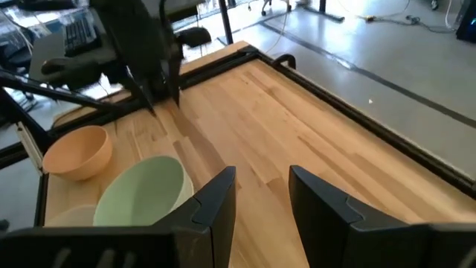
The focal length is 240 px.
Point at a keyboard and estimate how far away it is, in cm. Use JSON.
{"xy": [82, 39], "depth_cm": 107.5}
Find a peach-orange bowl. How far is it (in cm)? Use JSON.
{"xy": [76, 158], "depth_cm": 62.2}
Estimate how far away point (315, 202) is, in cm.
7.6
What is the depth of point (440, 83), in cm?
197.2
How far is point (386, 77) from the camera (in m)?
2.133
